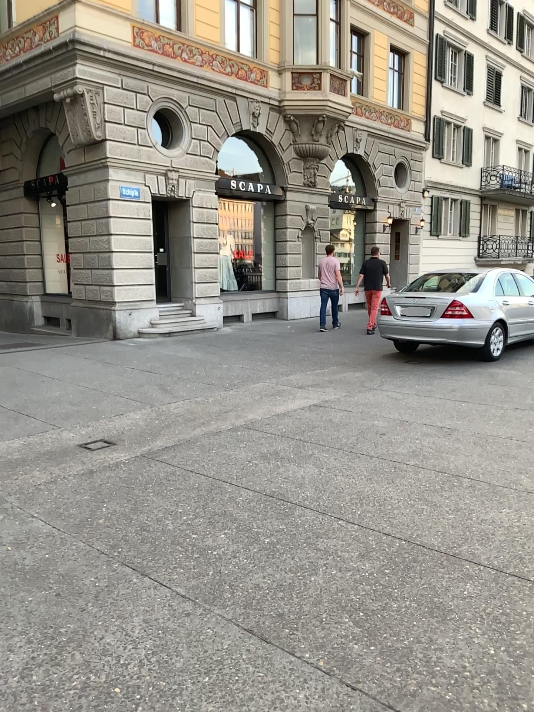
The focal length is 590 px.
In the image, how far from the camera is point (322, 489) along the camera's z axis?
12.8ft

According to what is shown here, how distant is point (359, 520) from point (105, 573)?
4.67 ft

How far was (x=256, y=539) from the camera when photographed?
320cm

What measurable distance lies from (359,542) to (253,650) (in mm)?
1034

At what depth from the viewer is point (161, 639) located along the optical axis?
2359mm

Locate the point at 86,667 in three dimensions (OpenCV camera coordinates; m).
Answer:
(-0.68, 1.17, 2.22)

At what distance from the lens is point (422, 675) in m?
2.12

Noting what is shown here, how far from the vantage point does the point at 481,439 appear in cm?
483

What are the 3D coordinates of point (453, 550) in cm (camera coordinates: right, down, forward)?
(95, 100, 303)

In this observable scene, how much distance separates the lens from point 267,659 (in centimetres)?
223

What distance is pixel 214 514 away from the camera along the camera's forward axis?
11.6ft

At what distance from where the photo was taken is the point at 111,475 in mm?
4223

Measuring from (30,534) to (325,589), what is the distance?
1.73m

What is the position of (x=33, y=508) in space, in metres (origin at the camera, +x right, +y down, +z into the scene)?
(-1.46, 0.96, 3.68)

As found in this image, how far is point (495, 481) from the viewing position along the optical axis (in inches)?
155
